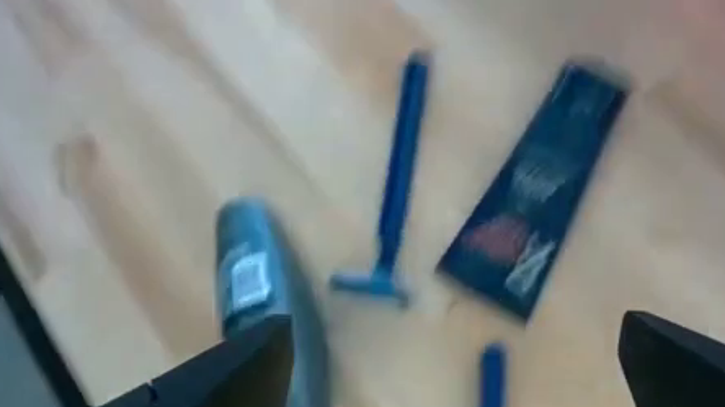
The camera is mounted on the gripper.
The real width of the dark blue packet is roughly 33 millimetres.
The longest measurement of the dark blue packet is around 100 millimetres.
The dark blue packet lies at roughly 221 millimetres from the camera.
